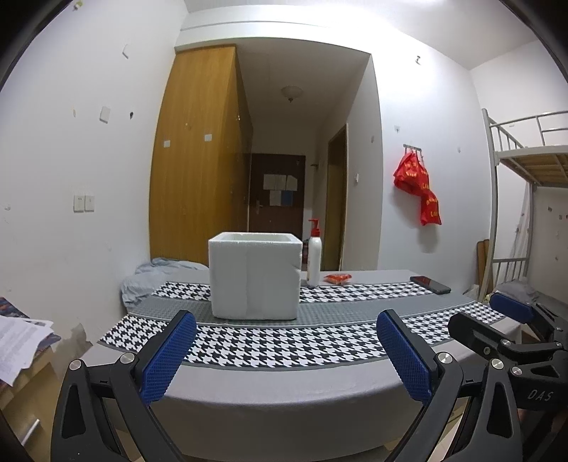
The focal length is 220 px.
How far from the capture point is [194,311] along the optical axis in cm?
44.5

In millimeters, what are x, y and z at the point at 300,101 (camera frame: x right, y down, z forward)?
(210, -2105, 2659)

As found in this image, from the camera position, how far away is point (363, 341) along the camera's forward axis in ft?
1.155

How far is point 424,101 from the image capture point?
142.4 cm

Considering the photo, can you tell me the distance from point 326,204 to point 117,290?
2.782 metres

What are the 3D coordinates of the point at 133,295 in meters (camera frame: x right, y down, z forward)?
(-0.950, 0.301, 1.103)

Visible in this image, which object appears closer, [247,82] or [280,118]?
[247,82]

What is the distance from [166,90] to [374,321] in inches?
86.45

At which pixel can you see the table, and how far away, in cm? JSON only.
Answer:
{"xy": [284, 387], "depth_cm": 24.3}

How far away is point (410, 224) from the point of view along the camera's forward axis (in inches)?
62.82

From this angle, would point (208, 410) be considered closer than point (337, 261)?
Yes

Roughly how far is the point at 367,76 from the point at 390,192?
1206mm

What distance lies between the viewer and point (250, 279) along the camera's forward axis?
411 millimetres

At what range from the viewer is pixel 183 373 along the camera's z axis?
0.247 meters

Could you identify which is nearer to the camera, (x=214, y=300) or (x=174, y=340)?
(x=174, y=340)

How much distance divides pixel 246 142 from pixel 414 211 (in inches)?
106.33

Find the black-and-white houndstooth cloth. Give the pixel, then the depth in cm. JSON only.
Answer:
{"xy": [284, 341], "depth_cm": 35.6}

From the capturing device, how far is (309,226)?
13.867 feet

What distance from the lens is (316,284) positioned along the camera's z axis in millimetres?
645
